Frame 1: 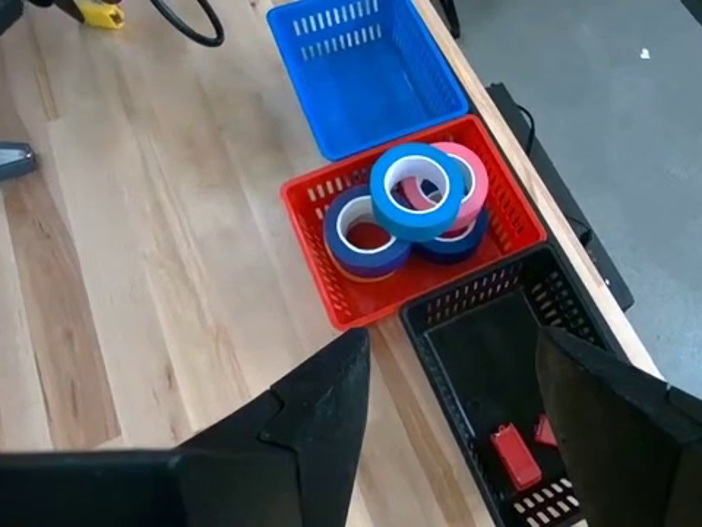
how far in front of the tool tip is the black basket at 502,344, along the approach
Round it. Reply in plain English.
Estimated 21 cm.

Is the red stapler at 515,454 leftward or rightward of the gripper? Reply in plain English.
Right, no doubt.

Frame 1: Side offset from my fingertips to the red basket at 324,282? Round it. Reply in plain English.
Something like 7 cm left.

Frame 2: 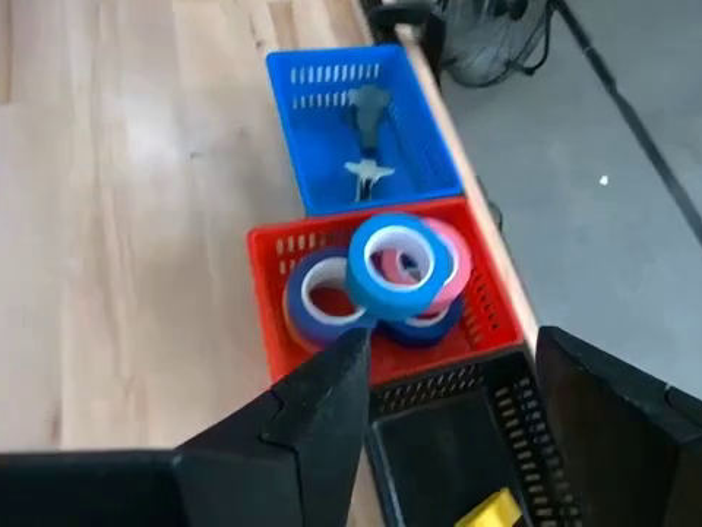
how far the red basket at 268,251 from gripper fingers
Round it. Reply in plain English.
Estimated at 22 cm.

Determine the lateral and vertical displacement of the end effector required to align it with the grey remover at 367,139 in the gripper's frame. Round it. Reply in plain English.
About 5 cm left and 1 cm up.

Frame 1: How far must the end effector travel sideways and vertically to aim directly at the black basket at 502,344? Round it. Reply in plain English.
Approximately 5 cm right and 12 cm down.

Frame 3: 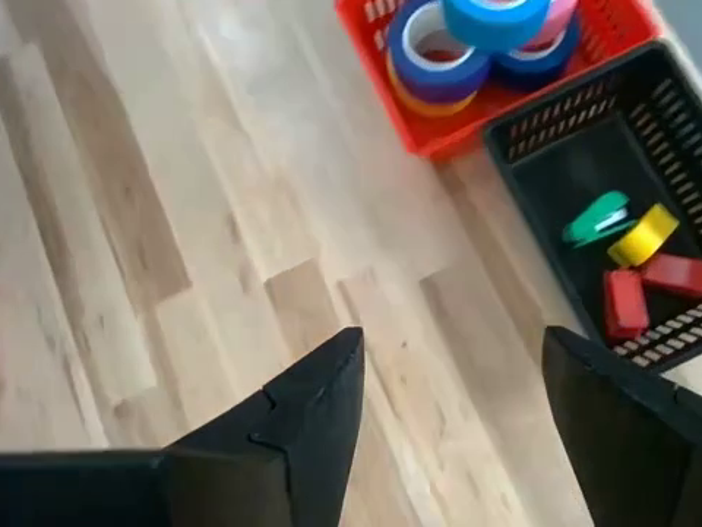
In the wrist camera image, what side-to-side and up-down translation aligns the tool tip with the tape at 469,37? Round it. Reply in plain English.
Roughly 2 cm right and 8 cm up.

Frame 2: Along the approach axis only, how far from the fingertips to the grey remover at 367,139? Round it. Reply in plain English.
About 31 cm.

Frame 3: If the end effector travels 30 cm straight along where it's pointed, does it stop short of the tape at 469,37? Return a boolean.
false

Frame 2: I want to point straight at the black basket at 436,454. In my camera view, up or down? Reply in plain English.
Down from the camera's view.

